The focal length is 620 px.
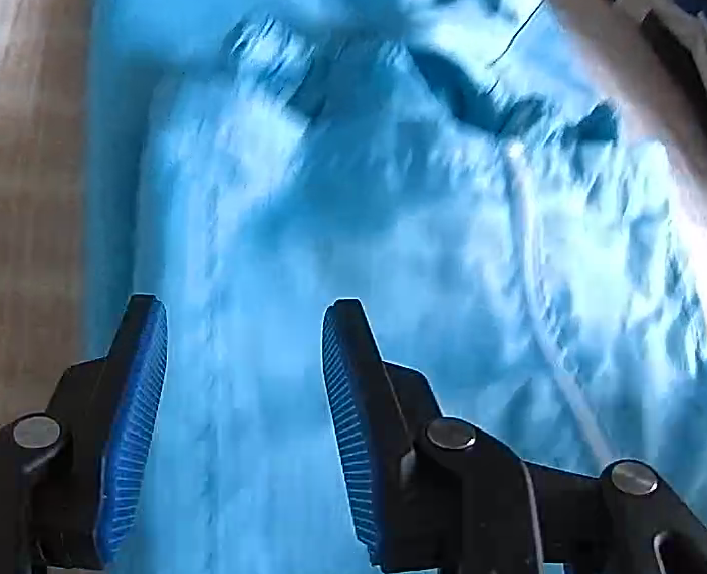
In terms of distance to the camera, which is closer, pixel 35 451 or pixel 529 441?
pixel 35 451

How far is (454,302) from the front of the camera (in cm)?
21.2

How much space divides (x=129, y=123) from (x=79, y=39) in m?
0.07

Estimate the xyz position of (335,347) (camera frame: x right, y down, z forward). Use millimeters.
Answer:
(-3, 11, 113)

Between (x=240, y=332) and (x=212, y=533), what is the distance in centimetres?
5.9

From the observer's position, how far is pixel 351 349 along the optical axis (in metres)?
0.11

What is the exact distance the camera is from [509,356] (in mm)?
213

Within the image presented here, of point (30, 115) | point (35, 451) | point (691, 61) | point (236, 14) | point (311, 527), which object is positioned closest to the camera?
point (35, 451)

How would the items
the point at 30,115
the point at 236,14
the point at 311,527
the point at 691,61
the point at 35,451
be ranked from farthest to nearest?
1. the point at 691,61
2. the point at 236,14
3. the point at 30,115
4. the point at 311,527
5. the point at 35,451

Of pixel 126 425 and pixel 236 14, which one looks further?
pixel 236 14

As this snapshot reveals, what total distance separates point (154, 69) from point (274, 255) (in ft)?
0.28

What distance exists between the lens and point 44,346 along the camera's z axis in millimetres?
166

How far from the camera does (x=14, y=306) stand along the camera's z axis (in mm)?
166

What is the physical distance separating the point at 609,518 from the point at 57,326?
155mm

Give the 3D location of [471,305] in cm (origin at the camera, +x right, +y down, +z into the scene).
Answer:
(4.1, 0.7, 21.3)

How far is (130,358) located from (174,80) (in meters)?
0.13

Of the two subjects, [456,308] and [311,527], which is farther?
[456,308]

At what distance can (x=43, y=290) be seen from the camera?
17.3 cm

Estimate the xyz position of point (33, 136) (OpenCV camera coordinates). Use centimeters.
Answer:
(-11.3, -5.1, 19.4)

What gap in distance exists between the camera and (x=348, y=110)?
220 millimetres

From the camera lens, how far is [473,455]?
0.09 metres

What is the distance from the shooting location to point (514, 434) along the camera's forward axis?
0.662 feet

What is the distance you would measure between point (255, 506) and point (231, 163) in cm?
10.5
